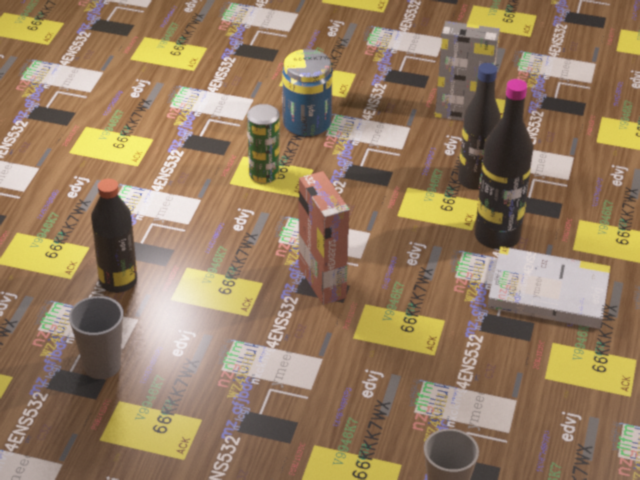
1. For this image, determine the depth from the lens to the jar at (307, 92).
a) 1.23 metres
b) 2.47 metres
b
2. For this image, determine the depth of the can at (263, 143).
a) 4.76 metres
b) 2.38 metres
b
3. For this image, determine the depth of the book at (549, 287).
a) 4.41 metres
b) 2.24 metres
b
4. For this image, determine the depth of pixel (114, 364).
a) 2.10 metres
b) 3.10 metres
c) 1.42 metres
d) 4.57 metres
a
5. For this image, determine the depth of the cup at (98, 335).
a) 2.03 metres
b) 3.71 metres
a
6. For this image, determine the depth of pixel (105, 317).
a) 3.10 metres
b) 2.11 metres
b
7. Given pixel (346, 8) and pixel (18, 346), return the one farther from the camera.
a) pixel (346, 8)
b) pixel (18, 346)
a
